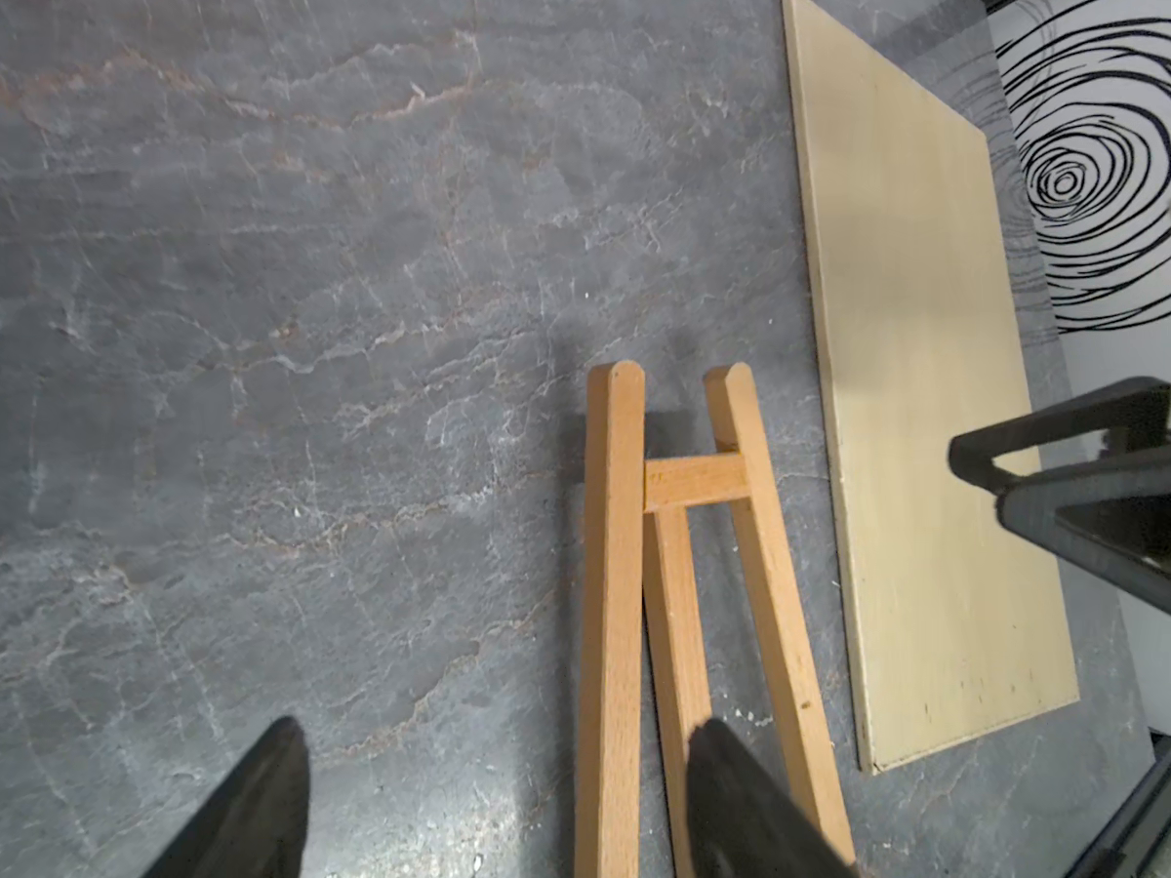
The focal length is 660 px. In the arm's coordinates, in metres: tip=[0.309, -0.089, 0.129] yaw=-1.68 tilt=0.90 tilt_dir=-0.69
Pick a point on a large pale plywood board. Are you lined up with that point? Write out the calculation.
Large pale plywood board: at (959, 641)
Where the gripper would land if lowered straight down: (266, 642)
Error right in the picture ≈ 0.428 m
Error up in the picture ≈ -0.032 m
Picture right, in the arm's axes = (cos(yaw), sin(yaw)) = (cos(-1.68), sin(-1.68)) = (-0.109, -0.994)
Picture up, in the arm's axes = (-sin(yaw), cos(yaw)) = (0.994, -0.109)
Move = error right · picture right + error up · picture up = 0.428 · (-0.109, -0.994) + (-0.032) · (0.994, -0.109) = (-0.078, -0.422) m
Goal = tip + move = (0.309, -0.089) + (-0.078, -0.422) = (0.231, -0.511) m
Distance to move = √((-0.078)² + (-0.422)²) = 0.429 m
Lined up (within 0.02 m)? 0.429 ≥ 0.02, so no
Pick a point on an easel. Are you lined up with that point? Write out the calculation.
Easel: at (640, 495)
Where the gripper would land if lowered straight down: (266, 642)
Error right in the picture ≈ 0.126 m
Error up in the picture ≈ 0.043 m
Picture right, in the arm's axes = (cos(yaw), sin(yaw)) = (cos(-1.68), sin(-1.68)) = (-0.109, -0.994)
Picture up, in the arm's axes = (-sin(yaw), cos(yaw)) = (0.994, -0.109)
Move = error right · picture right + error up · picture up = 0.126 · (-0.109, -0.994) + 0.043 · (0.994, -0.109) = (0.029, -0.130) m
Goal = tip + move = (0.309, -0.089) + (0.029, -0.130) = (0.338, -0.219) m
Distance to move = √(0.029² + (-0.130)²) = 0.133 m
Lined up (within 0.02 m)? 0.133 ≥ 0.02, so no
